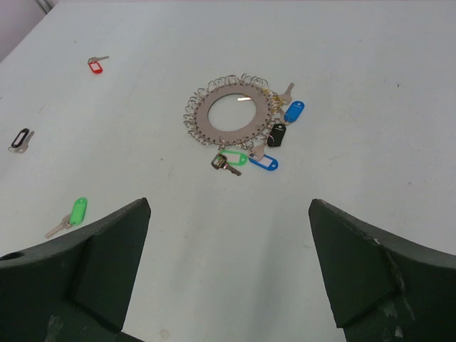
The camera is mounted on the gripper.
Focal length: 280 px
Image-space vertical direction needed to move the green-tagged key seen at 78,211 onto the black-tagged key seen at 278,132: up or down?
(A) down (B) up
B

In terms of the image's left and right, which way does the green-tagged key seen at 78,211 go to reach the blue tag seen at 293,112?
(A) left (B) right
B

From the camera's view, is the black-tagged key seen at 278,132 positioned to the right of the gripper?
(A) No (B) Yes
B

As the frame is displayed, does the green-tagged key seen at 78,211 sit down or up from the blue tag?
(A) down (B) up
A

